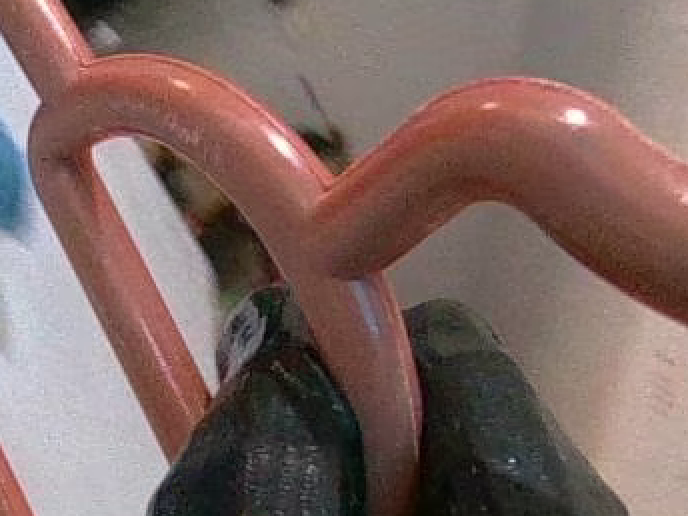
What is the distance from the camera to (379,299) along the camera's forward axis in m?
0.069

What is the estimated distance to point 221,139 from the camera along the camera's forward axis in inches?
2.77

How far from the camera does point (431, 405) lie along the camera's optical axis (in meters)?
0.070

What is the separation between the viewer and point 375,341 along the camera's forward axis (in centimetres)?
6.8

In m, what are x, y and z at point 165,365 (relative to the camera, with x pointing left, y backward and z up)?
(0.021, -0.094, -0.013)

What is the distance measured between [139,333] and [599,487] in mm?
54

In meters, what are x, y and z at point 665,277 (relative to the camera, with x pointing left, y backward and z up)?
(-0.022, -0.058, -0.001)

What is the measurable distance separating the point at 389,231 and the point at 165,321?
0.142 ft

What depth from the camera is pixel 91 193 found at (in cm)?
9.3

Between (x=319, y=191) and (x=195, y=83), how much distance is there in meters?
0.017

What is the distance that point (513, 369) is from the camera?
0.074 metres

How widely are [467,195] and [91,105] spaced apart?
0.041 m

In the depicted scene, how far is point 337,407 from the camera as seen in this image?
68mm

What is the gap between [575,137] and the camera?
0.058 m

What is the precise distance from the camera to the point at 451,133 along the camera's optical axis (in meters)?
0.060

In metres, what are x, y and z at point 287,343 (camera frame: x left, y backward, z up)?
(0.005, -0.072, -0.008)
